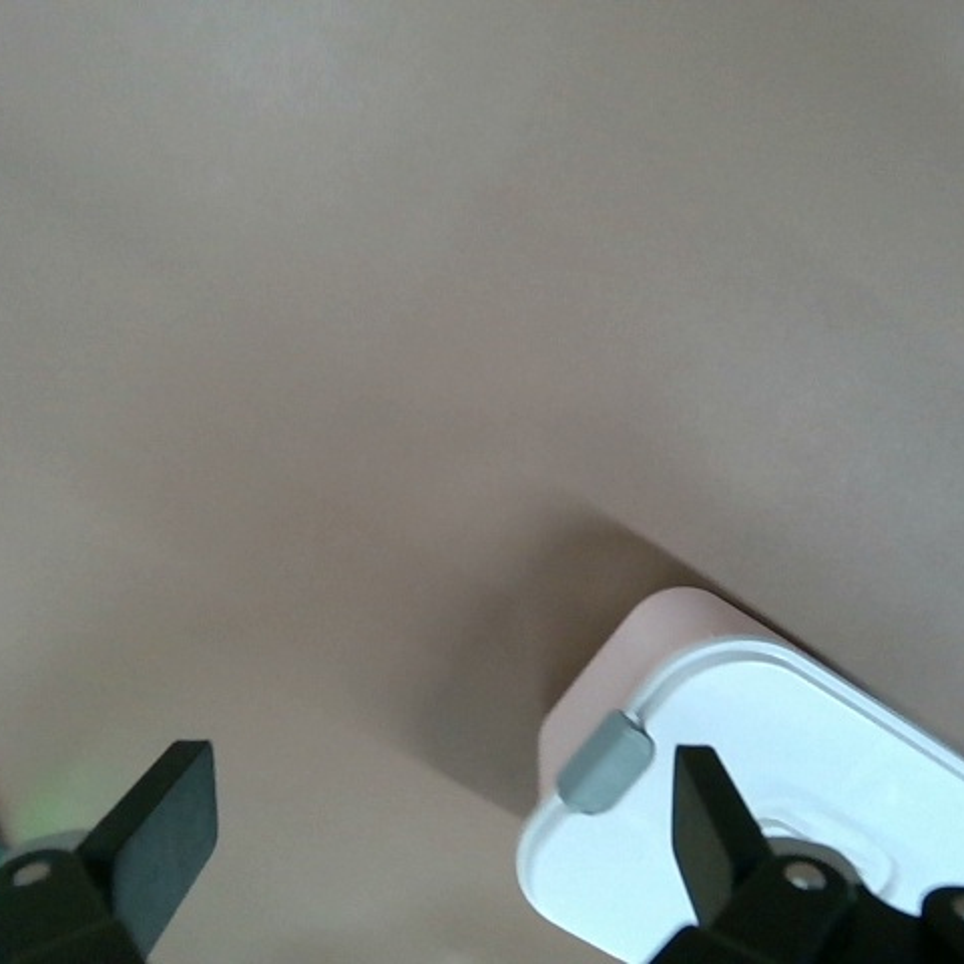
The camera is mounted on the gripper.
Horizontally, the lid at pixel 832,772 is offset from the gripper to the right.
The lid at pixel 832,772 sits 46.8 centimetres from the camera.
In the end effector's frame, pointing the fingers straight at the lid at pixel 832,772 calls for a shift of 21.5 centimetres right and 13.4 centimetres down.
